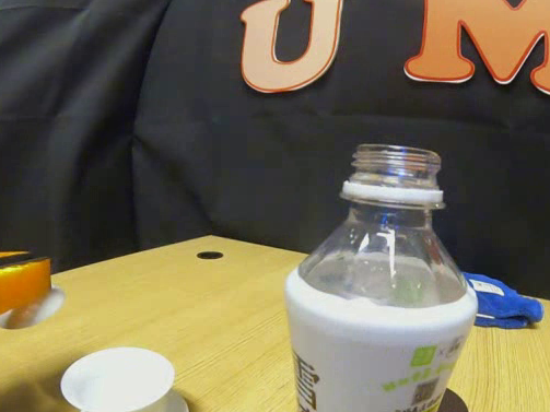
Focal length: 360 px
the spot at (484, 134) further from lens than the spot at (257, 77)
Return a boolean.
false

which one is more distant the spot at (389, 289) or the spot at (303, 67)
the spot at (303, 67)

Is the camera more than 0.05 m away from the spot at (309, 348)? Return a boolean.
true

Please tell me the depth of the spot at (445, 279) as seen from the camera.
0.084 m

How far away from the viewer does the spot at (335, 150) sit?
0.619 m

